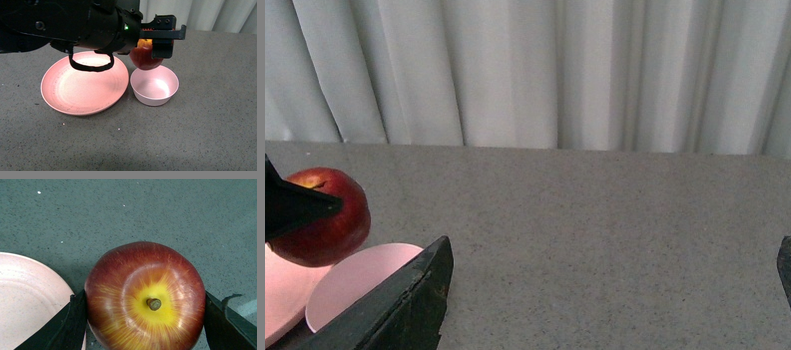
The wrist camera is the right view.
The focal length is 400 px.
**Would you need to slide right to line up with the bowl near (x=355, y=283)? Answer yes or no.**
no

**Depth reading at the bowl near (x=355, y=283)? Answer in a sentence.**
By my estimate, the bowl near (x=355, y=283) is 16.5 inches from the camera.

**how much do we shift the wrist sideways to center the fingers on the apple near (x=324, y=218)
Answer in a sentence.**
For the fingers to line up with the apple near (x=324, y=218), the hand should shift 7.2 inches to the left.

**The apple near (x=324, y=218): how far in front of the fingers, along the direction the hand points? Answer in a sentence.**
The forward distance from the fingertips along the tool axis to the apple near (x=324, y=218) is 5.5 inches.

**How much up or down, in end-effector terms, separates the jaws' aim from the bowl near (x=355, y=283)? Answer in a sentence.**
The gripper-frame vertical offset from the gripper line to the bowl near (x=355, y=283) comes out to 10.1 inches down.

